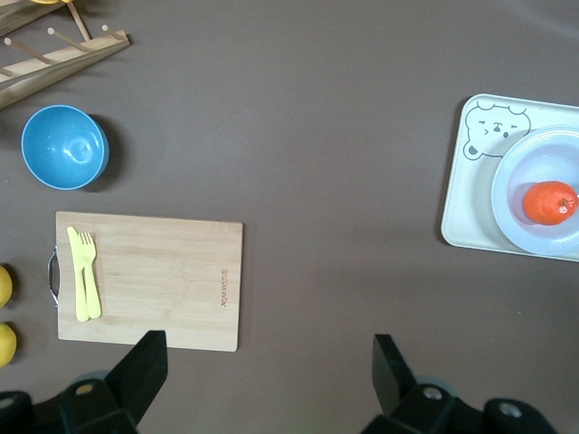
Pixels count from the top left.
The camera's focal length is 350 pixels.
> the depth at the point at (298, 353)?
65.5 centimetres
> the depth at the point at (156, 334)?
14.5 centimetres
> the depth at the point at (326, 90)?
60.1 centimetres
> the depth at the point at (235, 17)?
58.7 centimetres
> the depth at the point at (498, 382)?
65.8 centimetres
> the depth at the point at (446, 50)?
59.3 centimetres
